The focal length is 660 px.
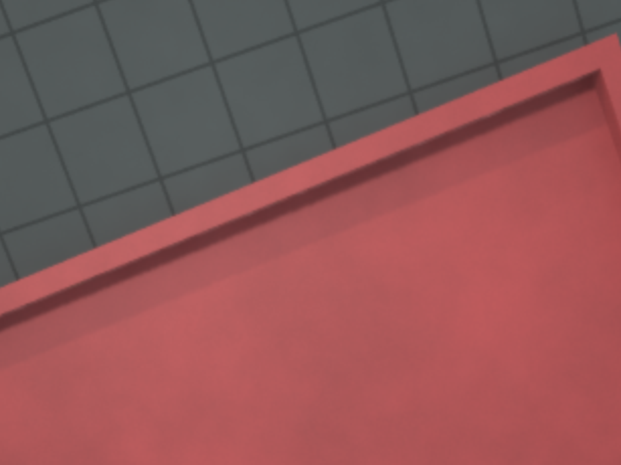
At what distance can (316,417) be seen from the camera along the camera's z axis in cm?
20.9

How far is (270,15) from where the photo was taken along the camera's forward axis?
21.4cm

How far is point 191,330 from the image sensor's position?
0.214 m

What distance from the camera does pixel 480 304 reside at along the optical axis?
204 mm

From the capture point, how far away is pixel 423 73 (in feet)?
0.686

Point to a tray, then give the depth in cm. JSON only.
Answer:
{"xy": [322, 437], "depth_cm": 20.9}
